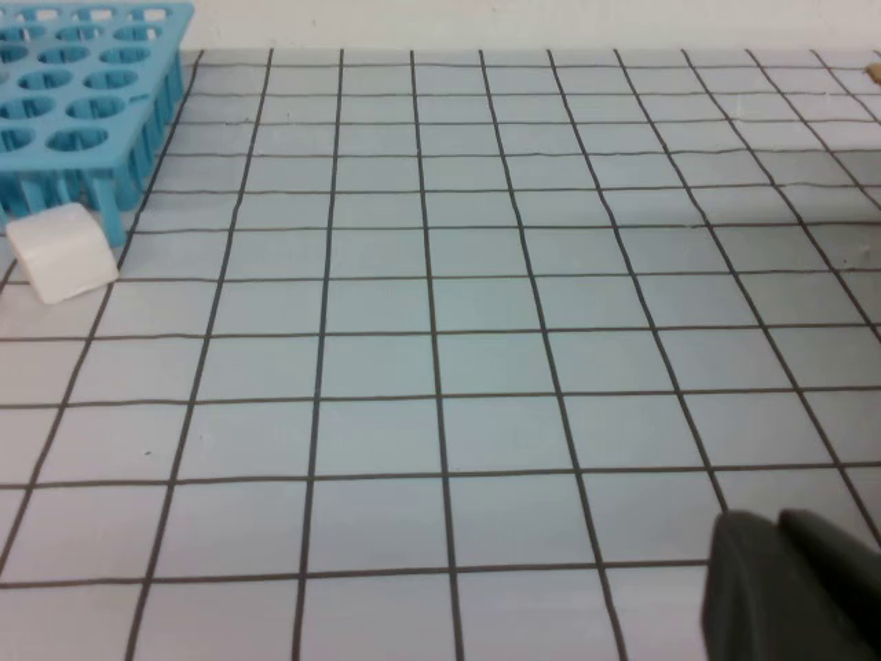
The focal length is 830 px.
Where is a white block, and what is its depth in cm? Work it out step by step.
Position in the image: (62, 251)
Opposite edges: (45, 209), (79, 293)
Span in the image = sqrt((79 - 45)^2 + (293 - 209)^2) = 91 px
Physical span ≈ 4.0 cm
Depth = focal length * physical span / span in the image = 830 * 4.0 / 91 = 36.5 cm
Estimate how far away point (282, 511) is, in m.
0.293
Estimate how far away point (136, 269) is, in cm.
39.2
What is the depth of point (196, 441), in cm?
31.5
